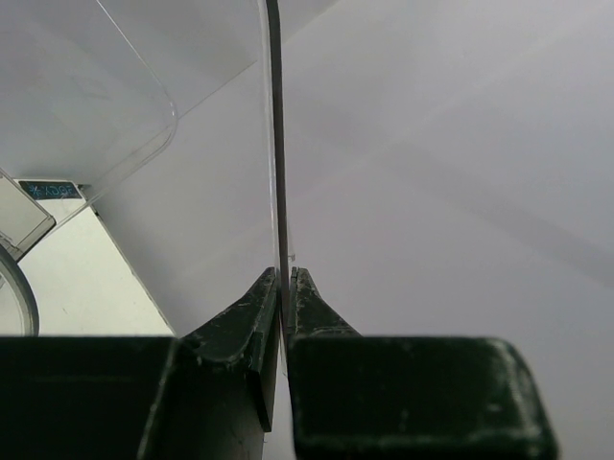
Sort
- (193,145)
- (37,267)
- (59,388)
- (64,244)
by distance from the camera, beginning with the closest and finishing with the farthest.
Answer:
(59,388) → (37,267) → (64,244) → (193,145)

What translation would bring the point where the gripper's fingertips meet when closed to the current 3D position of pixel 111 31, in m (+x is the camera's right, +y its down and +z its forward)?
(-0.203, -0.242, 0.264)

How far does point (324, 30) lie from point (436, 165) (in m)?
0.303

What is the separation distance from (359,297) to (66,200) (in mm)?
526

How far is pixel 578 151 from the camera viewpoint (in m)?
0.589

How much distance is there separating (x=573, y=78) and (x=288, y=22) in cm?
46.7

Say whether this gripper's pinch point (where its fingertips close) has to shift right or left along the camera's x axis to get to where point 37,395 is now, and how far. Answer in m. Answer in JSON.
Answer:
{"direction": "left", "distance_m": 0.016}

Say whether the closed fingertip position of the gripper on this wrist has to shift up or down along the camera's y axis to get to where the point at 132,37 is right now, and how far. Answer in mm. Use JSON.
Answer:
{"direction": "up", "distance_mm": 249}

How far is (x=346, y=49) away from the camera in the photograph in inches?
25.33

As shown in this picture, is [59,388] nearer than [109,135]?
Yes

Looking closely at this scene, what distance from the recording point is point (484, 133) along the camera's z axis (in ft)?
2.012

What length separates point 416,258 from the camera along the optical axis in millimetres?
646

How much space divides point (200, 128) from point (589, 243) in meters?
0.683

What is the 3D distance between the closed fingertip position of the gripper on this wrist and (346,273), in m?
0.534

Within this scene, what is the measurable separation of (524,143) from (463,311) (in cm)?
29.4

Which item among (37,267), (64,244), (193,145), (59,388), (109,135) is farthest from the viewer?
(193,145)

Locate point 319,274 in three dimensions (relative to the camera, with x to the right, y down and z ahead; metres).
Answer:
(0.036, 0.074, 0.682)

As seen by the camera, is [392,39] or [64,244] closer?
[64,244]

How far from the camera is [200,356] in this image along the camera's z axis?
1.68 inches

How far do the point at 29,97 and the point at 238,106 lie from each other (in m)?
0.327

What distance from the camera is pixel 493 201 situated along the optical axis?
0.616 meters

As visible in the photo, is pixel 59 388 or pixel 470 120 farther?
pixel 470 120

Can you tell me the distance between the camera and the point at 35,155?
53.9 centimetres

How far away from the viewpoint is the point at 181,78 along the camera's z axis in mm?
581

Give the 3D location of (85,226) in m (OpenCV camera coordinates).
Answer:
(-0.358, -0.012, 0.625)

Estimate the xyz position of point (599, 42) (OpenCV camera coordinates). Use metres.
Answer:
(0.463, -0.296, 0.578)

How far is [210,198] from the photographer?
70.1cm
